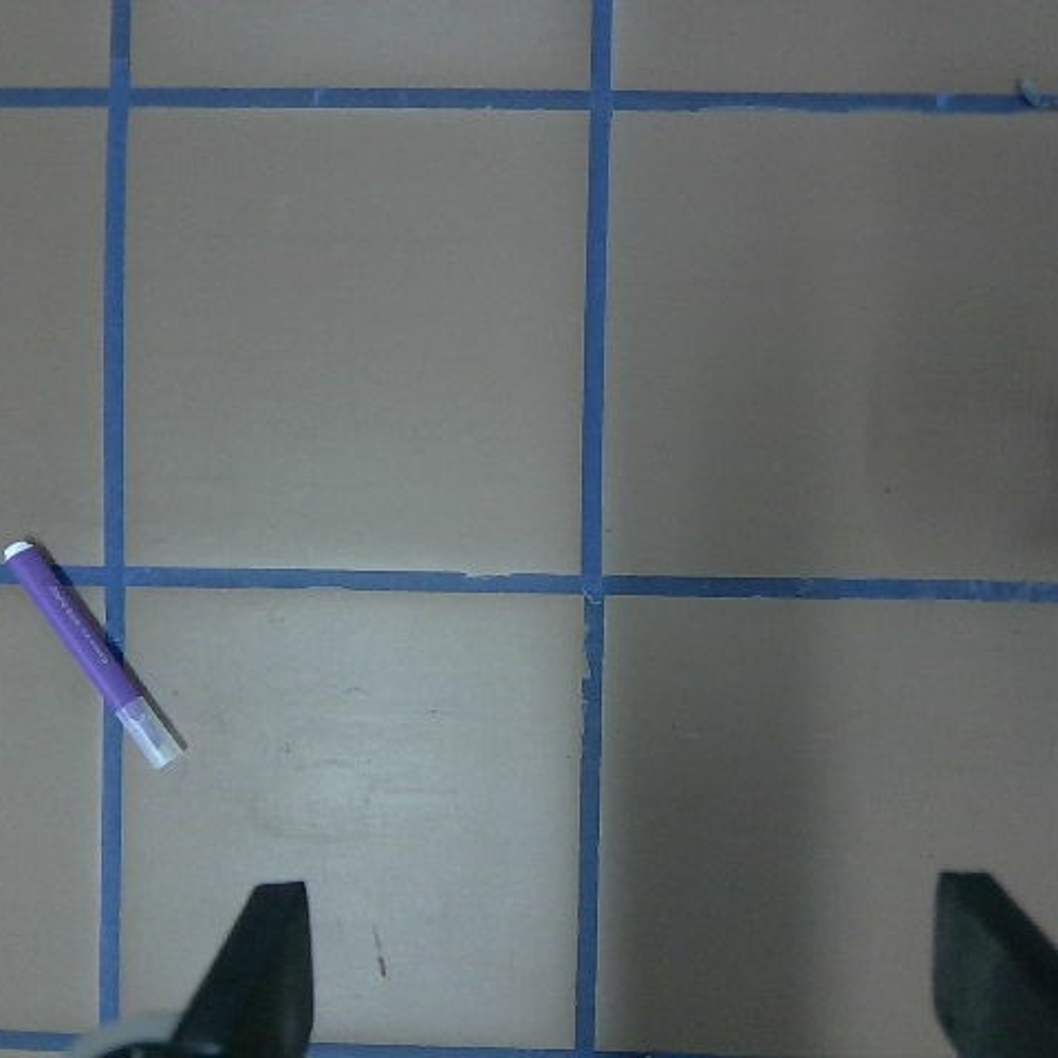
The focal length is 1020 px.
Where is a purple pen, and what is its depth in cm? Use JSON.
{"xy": [58, 605], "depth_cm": 51.4}
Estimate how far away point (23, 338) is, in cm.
51.7
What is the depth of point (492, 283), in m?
0.510
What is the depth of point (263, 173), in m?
0.512
